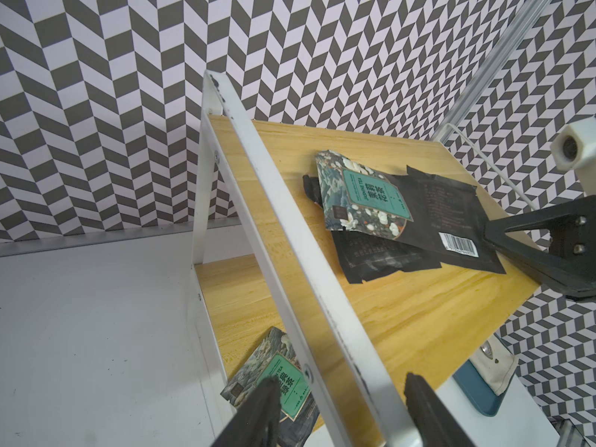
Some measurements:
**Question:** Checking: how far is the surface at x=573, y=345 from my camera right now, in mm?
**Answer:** 498 mm

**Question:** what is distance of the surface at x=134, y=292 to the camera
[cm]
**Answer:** 40.6 cm

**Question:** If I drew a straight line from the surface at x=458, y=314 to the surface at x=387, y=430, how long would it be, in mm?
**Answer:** 110 mm

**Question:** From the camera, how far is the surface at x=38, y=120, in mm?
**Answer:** 320 mm

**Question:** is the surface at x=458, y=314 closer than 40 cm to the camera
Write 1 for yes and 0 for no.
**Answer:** 1

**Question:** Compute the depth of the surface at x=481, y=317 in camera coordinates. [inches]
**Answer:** 6.0 in

